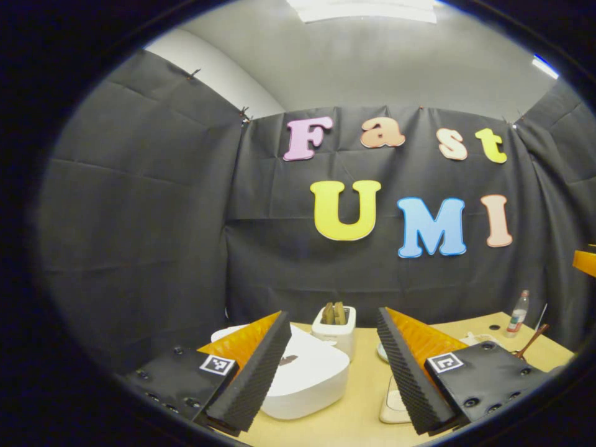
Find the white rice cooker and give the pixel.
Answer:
(311,379)

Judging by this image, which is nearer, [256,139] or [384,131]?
[384,131]

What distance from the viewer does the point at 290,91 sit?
2.435 meters

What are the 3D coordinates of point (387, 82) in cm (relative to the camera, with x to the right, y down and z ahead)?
(104.1, -211.5, 176.2)

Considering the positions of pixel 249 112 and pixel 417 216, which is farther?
pixel 249 112

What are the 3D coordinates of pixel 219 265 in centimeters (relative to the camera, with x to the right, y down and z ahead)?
(-47.3, 27.5, 109.1)

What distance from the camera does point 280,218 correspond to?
3.499 feet

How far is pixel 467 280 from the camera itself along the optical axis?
2.114ft

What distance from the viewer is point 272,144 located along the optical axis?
121.8cm

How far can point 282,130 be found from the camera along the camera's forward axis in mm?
1213

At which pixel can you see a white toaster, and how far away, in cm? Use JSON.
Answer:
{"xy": [336, 331], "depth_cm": 50.7}

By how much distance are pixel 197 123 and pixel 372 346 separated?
155.4cm

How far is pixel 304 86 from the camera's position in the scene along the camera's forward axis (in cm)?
227.6

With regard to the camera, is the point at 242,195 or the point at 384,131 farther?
the point at 242,195

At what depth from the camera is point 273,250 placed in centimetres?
104.7

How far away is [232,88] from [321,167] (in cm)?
199.9

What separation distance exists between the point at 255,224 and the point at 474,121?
162.0 cm

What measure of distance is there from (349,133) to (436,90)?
1.985 meters

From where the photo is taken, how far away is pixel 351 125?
103.6 cm
